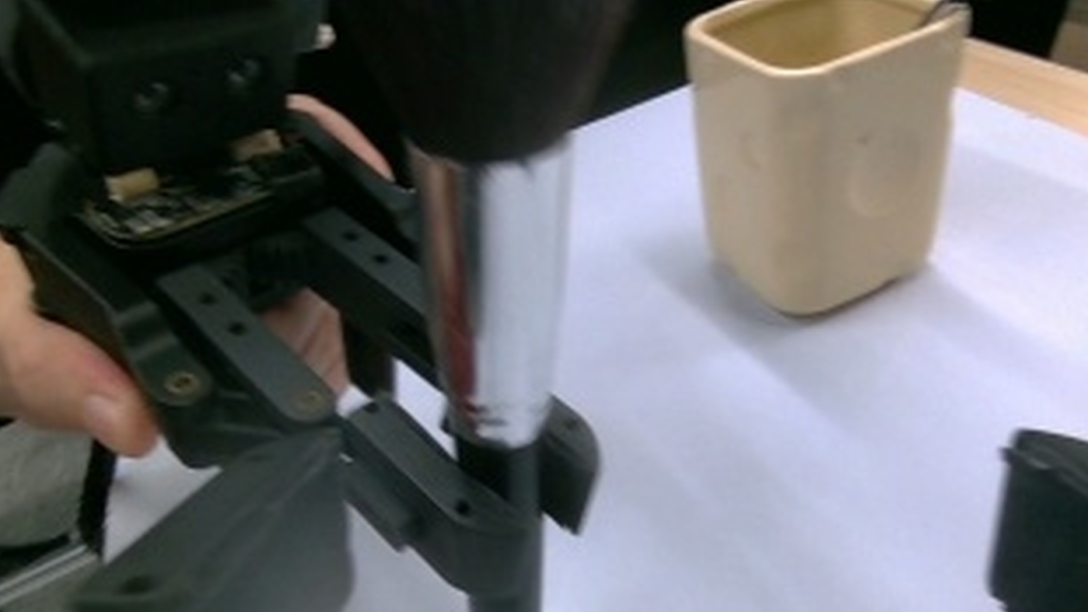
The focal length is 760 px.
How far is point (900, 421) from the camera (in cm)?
27.6
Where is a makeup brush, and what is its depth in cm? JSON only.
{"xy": [491, 257], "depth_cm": 10.2}
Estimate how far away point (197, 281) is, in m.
0.156
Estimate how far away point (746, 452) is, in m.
0.280
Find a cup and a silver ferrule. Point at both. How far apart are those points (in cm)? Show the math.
Cup: at (820, 71), depth ≈ 24.8 cm
Silver ferrule: at (495, 204), depth ≈ 9.6 cm
Offset in the image plane ≈ 12.1 cm
Depth offset = 24.8 - 9.6 = 15.2 cm
Distance = √(offset in the image plane² + depth offset²) = √(12.1² + 15.2²) = 19.4 cm
